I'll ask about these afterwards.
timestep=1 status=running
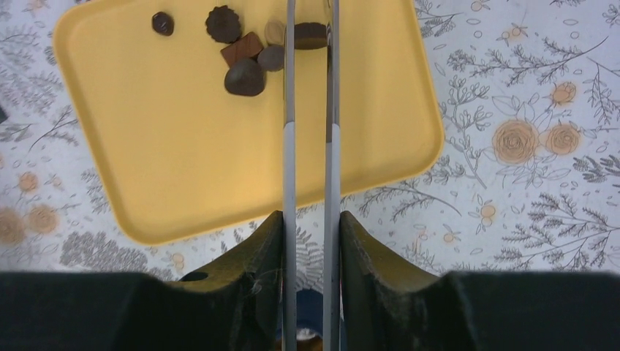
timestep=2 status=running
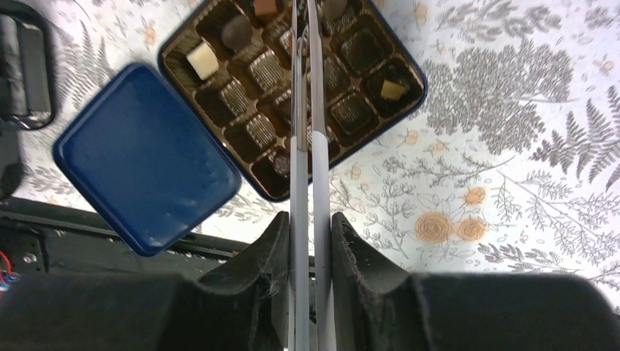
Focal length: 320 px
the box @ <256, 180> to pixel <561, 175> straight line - 0.308 m
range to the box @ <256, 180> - 0.310 m
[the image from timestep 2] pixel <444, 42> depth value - 0.298 m
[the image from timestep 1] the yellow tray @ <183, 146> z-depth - 0.293 m
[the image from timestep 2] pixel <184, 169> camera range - 0.379 m
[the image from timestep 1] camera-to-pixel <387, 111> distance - 0.278 m
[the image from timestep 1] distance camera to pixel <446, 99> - 0.276 m
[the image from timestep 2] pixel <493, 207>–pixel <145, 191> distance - 0.410 m
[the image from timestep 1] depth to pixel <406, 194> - 0.290 m
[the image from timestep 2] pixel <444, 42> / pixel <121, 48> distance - 0.341 m
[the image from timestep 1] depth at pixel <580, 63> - 0.266 m
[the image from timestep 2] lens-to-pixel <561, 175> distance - 0.317 m
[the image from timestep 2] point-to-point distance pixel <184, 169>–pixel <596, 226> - 0.458 m
